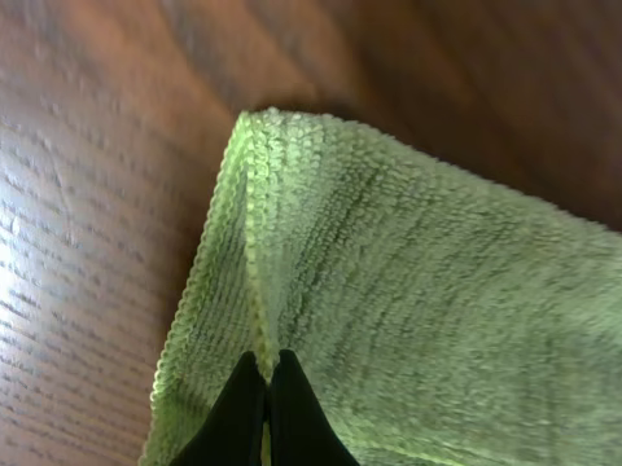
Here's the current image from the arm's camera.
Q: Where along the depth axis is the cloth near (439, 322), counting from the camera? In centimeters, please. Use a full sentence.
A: The z-distance from the camera to the cloth near (439, 322) is 12.2 cm.
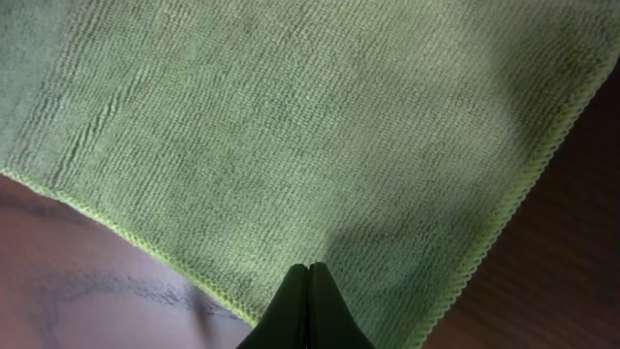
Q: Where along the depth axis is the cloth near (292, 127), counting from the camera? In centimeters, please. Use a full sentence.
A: The z-distance from the camera to the cloth near (292, 127) is 11.3 cm.
